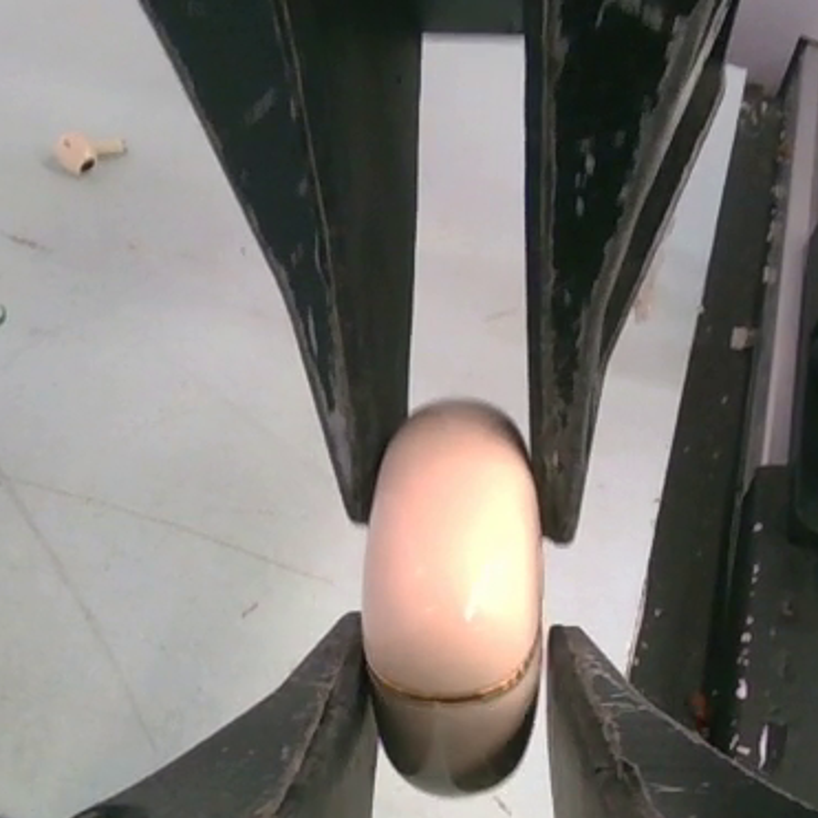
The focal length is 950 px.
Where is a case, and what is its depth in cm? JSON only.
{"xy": [453, 574], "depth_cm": 11.3}
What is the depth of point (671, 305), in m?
0.408
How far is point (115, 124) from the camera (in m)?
0.433
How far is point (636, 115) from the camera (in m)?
0.098
